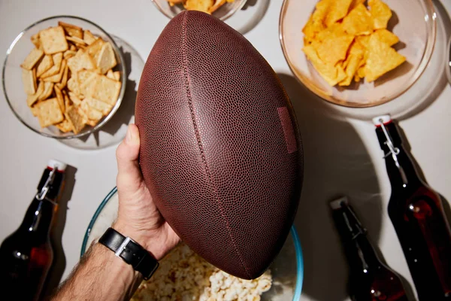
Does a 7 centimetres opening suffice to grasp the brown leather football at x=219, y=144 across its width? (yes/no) no
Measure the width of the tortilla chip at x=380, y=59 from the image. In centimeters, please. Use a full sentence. Measured across, the tortilla chip at x=380, y=59 comes to 5 centimetres.
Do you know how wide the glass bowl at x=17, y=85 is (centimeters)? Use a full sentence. The real width of the glass bowl at x=17, y=85 is roughly 17 centimetres.
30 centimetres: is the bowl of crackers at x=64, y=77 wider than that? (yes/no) no
